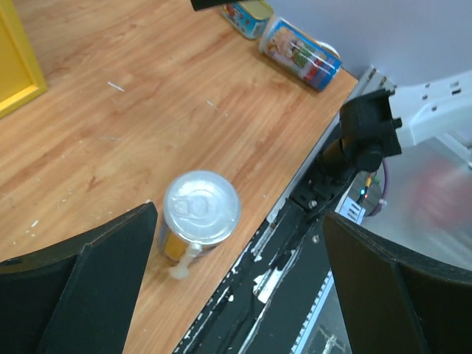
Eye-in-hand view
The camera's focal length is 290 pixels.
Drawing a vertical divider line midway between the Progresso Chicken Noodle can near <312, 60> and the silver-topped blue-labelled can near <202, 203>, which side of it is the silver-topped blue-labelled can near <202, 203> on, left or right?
Left.
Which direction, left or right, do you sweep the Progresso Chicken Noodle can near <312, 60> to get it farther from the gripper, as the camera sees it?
Right.
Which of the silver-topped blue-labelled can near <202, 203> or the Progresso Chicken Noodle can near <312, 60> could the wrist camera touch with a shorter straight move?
The silver-topped blue-labelled can.
